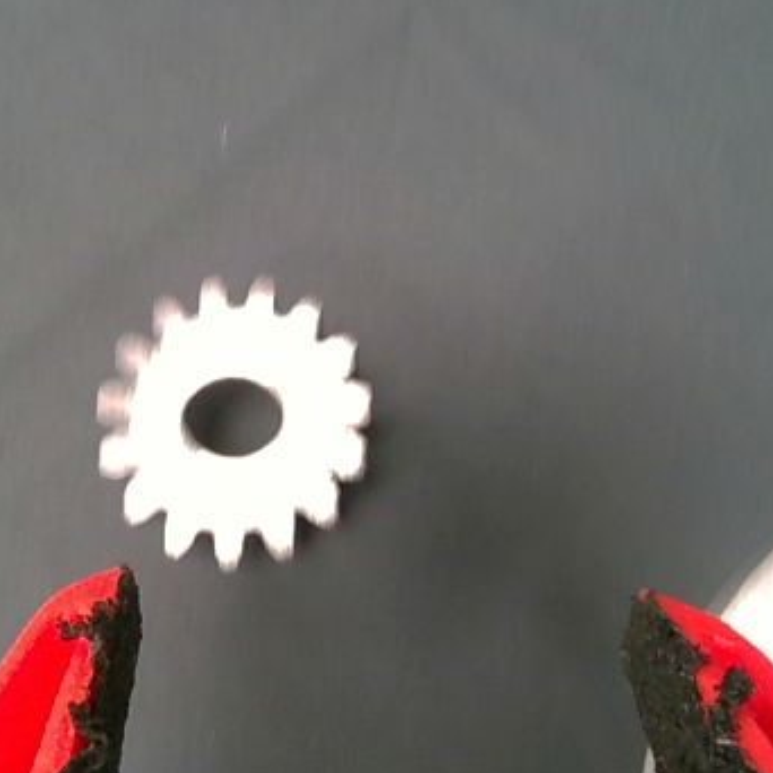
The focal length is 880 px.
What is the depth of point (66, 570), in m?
0.148
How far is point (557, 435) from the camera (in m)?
0.148
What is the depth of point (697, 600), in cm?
14.2
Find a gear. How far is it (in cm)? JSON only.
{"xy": [204, 489], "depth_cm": 13.4}
